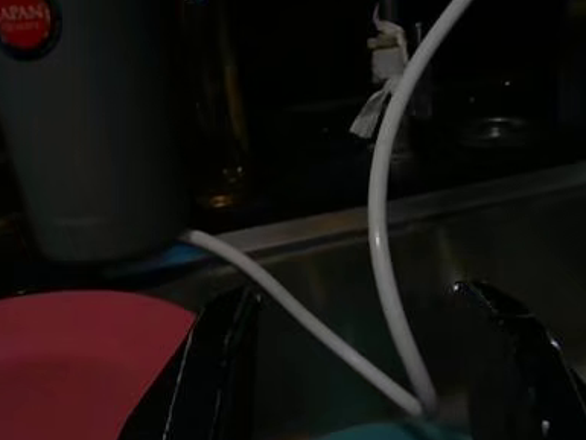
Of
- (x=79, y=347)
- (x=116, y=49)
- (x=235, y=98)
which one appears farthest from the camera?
(x=235, y=98)

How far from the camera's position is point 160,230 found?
1.355ft

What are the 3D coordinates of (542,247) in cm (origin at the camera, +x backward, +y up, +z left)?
(-50.8, -2.2, -20.6)

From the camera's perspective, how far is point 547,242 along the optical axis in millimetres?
508

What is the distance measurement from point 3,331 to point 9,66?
148mm

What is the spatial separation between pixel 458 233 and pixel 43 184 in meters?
0.304

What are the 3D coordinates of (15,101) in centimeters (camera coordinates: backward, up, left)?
(-36.5, 6.8, 16.0)

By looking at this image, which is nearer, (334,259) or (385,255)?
(385,255)

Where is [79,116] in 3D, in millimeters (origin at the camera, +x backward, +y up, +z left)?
(-367, 60, 124)

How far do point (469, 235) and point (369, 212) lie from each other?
172mm

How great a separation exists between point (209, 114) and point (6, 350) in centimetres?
21.2

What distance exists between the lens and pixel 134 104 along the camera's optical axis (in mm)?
380

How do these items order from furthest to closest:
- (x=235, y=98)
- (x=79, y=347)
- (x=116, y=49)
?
(x=235, y=98), (x=116, y=49), (x=79, y=347)

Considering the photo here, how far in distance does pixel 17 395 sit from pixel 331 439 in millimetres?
289

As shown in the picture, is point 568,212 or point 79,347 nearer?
point 79,347

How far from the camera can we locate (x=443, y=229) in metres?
0.487

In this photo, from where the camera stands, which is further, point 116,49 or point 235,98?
point 235,98

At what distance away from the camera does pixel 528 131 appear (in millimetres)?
554

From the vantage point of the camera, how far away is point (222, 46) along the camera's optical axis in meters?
0.438

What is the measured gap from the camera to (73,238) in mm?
396

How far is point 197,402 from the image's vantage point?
74 millimetres

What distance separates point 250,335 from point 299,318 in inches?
14.32

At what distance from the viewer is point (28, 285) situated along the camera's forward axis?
394mm
